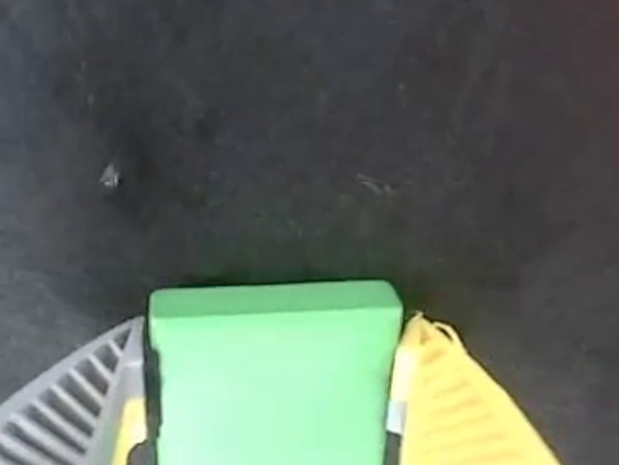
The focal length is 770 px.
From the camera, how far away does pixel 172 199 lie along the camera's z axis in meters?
0.110

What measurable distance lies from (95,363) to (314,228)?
3.8 centimetres

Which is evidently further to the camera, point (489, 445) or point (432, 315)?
point (432, 315)

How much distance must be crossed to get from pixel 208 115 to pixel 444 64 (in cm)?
3.2

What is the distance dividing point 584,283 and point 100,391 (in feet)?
0.247

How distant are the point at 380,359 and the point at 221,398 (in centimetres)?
2.4

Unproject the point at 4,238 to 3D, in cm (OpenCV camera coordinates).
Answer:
(-4.5, 0.1, 11.0)

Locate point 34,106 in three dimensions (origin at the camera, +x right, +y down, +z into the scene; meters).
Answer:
(-0.038, -0.017, 0.101)

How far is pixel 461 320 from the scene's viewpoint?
126mm

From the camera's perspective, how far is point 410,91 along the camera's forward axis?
107mm

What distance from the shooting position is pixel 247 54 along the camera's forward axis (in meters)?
0.102

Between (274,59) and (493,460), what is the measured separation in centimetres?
5.8

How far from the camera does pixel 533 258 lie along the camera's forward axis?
0.402 ft

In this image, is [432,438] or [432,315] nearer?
[432,438]

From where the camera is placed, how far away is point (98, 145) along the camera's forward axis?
4.14 inches

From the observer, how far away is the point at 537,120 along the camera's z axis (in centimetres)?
11.2

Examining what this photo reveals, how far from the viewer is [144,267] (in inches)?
4.53

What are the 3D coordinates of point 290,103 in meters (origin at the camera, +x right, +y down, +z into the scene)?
(-0.003, -0.018, 0.106)

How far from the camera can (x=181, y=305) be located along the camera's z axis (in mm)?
110
